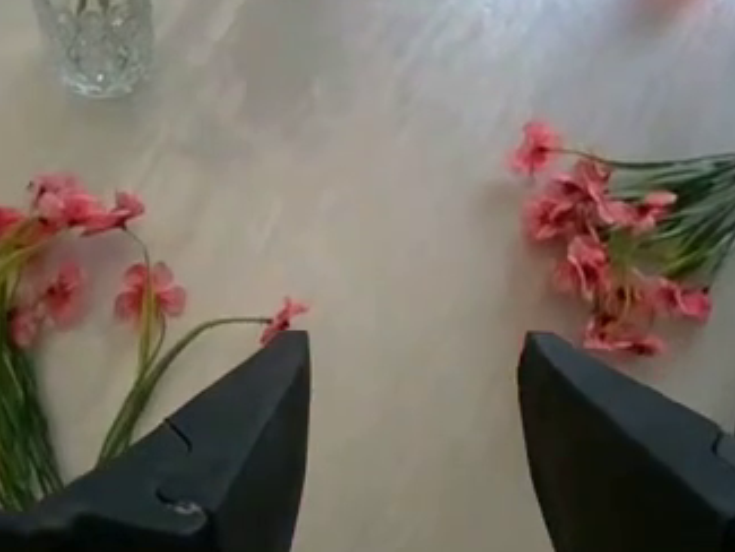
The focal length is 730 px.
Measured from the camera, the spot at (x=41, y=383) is 14 inches away.
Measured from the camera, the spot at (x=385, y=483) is 16 inches away.
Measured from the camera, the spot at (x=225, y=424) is 3 inches away.
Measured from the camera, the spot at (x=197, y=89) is 17 inches away.
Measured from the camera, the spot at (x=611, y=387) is 3 inches away.
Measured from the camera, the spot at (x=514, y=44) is 20 inches away.
